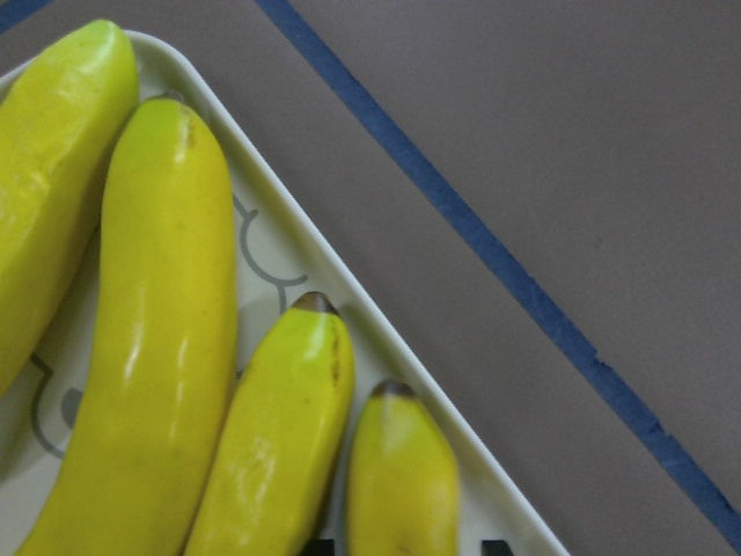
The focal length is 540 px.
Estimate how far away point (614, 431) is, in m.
0.182
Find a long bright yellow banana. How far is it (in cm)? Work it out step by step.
Location: (284, 428)
Opposite edges: (229, 416), (336, 450)
Size in the image = sqrt((336 - 229)^2 + (450 - 416)^2) = 112 px
Actual size: about 3.1 cm
Depth = focal length * actual size / size in the image = 540 * 3.1 / 112 = 14.9 cm
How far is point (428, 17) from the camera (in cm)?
20.8
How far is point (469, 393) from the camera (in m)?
0.182
